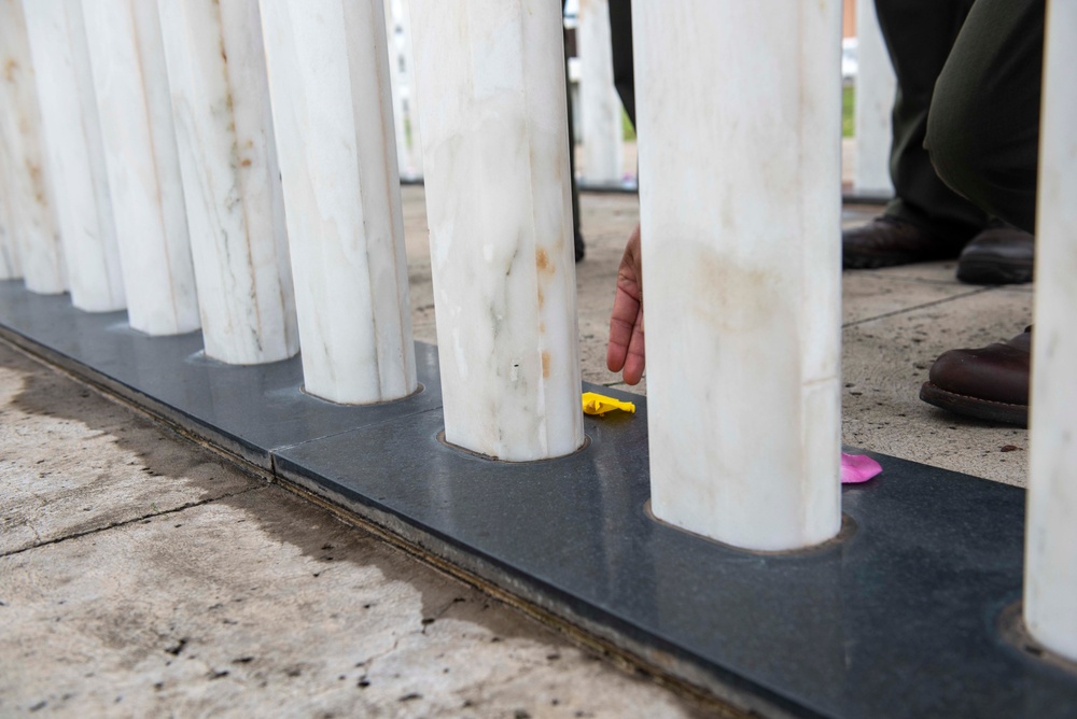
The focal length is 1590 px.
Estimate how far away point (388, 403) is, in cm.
214.2
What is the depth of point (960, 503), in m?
1.717
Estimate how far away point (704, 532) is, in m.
1.668
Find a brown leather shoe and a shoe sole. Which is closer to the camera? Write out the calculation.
Brown leather shoe: pixel (892, 244), depth ≈ 317.0 cm
Shoe sole: pixel (975, 406), depth ≈ 201.9 cm
Compare the depths: 201.9 < 317.0
Closer: shoe sole
